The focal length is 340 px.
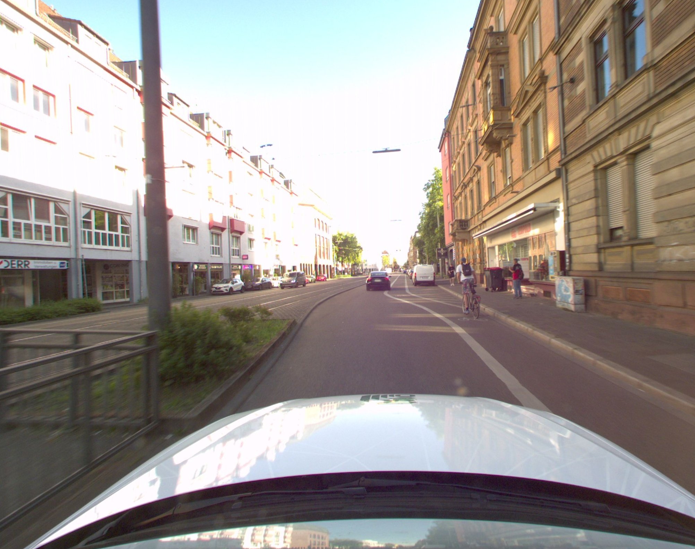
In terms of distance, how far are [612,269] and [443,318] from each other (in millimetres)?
4878

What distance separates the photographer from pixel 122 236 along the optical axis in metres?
25.1

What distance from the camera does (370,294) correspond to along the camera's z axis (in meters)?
22.0

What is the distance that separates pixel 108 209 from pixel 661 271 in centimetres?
2844

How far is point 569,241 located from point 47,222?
2575 cm

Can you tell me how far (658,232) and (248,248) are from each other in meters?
41.6

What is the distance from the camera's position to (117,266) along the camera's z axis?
26.4m

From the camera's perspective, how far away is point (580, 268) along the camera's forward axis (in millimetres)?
9666

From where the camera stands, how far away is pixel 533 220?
13.2 m

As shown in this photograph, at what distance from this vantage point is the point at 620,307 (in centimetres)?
772

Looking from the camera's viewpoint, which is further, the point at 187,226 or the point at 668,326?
the point at 187,226

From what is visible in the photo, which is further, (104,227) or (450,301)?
(104,227)

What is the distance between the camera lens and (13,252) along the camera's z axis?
18.6 m

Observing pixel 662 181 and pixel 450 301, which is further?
pixel 450 301

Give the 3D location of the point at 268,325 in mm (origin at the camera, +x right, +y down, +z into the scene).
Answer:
(-1891, 1248, 8580)

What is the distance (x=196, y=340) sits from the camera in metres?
4.23

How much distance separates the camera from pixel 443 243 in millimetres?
44990

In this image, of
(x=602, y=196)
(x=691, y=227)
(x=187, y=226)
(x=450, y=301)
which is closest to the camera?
(x=691, y=227)

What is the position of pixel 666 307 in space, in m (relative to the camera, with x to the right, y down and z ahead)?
(6.66, 0.68, 6.32)

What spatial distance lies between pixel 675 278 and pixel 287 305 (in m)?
13.9

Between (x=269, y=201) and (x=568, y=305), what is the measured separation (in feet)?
148

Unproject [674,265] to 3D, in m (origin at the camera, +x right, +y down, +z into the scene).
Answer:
(6.62, -0.17, 6.11)

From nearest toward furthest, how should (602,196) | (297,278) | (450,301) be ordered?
(602,196), (450,301), (297,278)
